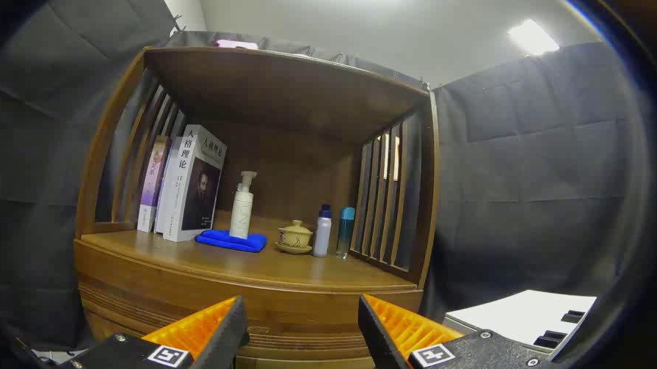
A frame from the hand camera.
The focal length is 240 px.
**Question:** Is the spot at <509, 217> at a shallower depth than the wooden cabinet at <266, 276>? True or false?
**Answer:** false

